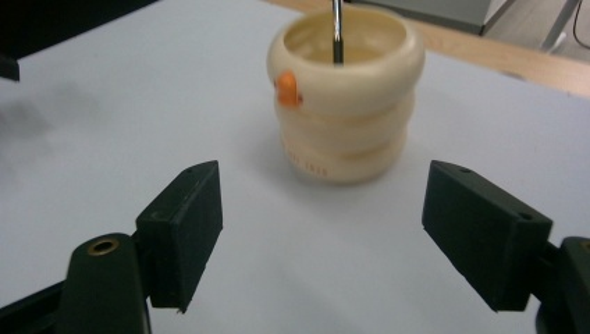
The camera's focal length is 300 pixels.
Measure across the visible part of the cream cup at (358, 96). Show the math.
Real span ~ 9.6 cm
Endpoints: (269, 75), (413, 109)
Apparent span = sqrt((413 - 269)**2 + (109 - 75)**2) = 148 px
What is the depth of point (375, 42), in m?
0.224
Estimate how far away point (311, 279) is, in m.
0.194
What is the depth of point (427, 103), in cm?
28.6
